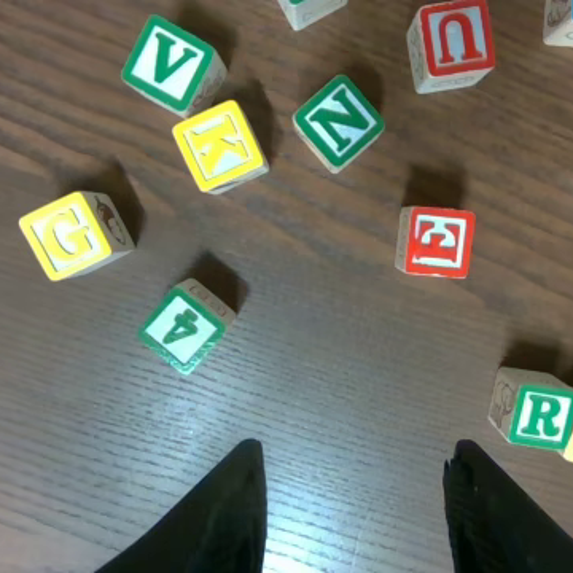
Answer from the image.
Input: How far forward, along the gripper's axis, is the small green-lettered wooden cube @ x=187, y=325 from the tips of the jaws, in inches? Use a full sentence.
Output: Along the gripper's pointing direction, the small green-lettered wooden cube @ x=187, y=325 lies ahead of the fingertips by 5.0 inches.
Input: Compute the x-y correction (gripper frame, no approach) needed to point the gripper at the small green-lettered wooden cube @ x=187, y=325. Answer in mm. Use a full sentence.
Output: In the end effector's frame, pointing the fingers straight at the small green-lettered wooden cube @ x=187, y=325 calls for a shift of 72 millimeters to the left and 43 millimeters down.
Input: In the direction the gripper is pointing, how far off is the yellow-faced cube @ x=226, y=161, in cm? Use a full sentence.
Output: Ignoring sideways offset, the yellow-faced cube @ x=226, y=161 is ahead of the fingertips along the gripper's axis by 15.0 centimeters.
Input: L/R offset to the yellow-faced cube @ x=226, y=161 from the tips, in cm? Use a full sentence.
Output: To line the gripper up with the yellow-faced cube @ x=226, y=161, it needs to move 5.3 centimeters to the left.
